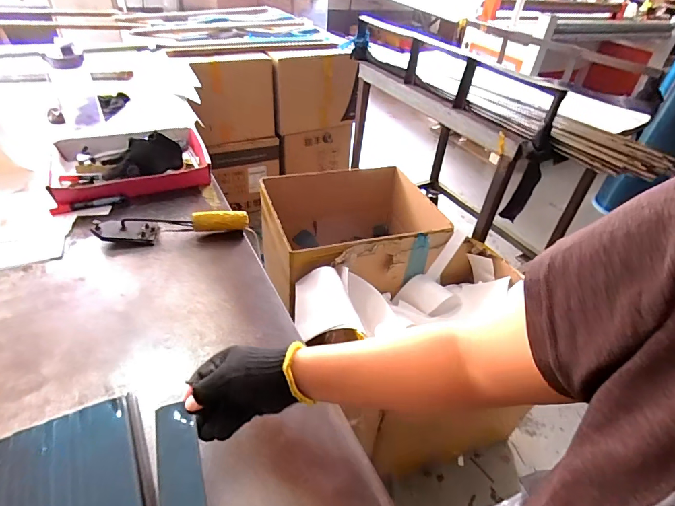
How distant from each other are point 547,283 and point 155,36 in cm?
241.1

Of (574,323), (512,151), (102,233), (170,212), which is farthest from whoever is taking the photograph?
(512,151)

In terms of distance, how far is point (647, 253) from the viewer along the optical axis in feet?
0.584

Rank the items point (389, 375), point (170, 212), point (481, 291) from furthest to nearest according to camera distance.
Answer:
point (481, 291) > point (170, 212) > point (389, 375)

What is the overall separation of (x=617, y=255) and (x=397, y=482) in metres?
1.156

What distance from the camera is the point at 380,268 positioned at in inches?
45.41

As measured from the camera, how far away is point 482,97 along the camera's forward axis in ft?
4.056

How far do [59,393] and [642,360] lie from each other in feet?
1.953

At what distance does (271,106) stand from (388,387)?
1.790 m

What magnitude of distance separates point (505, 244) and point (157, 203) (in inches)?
61.52

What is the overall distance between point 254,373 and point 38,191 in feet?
2.286

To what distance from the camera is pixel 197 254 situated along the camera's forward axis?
28.12 inches

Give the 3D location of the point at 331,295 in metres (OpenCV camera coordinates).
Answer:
(-0.016, 0.106, 0.999)

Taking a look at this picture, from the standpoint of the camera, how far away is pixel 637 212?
0.612 ft

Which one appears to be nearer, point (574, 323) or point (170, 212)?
point (574, 323)

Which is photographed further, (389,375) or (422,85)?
(422,85)

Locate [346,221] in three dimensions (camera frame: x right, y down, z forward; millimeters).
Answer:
(36, -127, 1520)

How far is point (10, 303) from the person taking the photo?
59.8 centimetres

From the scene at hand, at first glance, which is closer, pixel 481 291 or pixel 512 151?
pixel 512 151

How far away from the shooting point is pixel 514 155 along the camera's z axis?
3.563ft

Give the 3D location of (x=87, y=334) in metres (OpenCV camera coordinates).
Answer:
(-0.359, 0.116, 0.571)

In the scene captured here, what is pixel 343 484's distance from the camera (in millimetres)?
449

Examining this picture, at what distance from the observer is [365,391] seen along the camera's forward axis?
39.7cm
